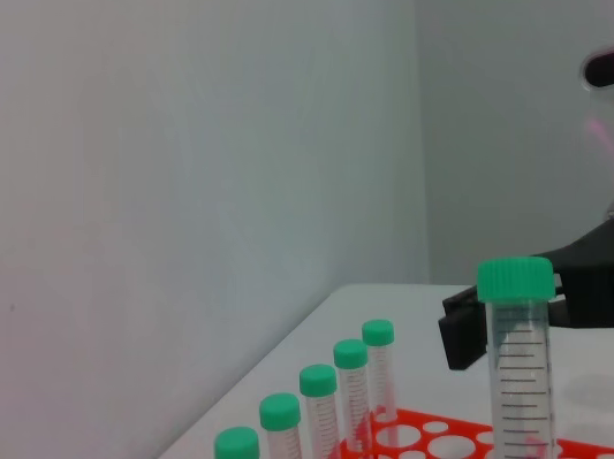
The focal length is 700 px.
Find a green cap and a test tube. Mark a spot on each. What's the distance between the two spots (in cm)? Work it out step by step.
Green cap: at (279, 410), depth: about 34.2 cm
Test tube: at (317, 381), depth: about 36.9 cm
Gap in the image plane: about 1.8 cm
Depth gap = 36.9 - 34.2 = 2.7 cm
Total distance = sqrt(gap in the image plane^2 + depth gap^2) = sqrt(1.8^2 + 2.7^2) = 3.2 cm
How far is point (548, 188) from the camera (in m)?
1.016
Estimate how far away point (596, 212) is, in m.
0.996
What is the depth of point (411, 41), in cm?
104.8
